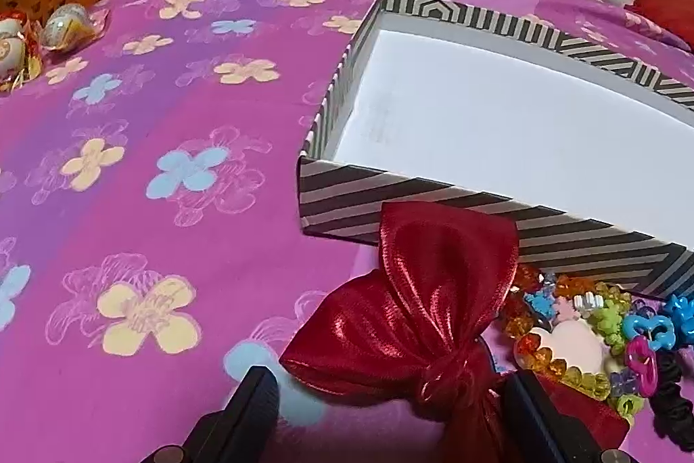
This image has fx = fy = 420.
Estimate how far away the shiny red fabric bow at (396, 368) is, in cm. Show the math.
Physical size ≈ 5.9 cm
Opposite edges: (295, 376), (491, 362)
Size in the image = √((491 - 295)² + (376 - 362)²) = 196 px
Distance = focal length · physical size / size in the image = 420 · 5.9 / 196 = 12.6 cm
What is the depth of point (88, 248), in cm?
14.3
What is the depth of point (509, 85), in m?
0.261
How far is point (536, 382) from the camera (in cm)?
10.0
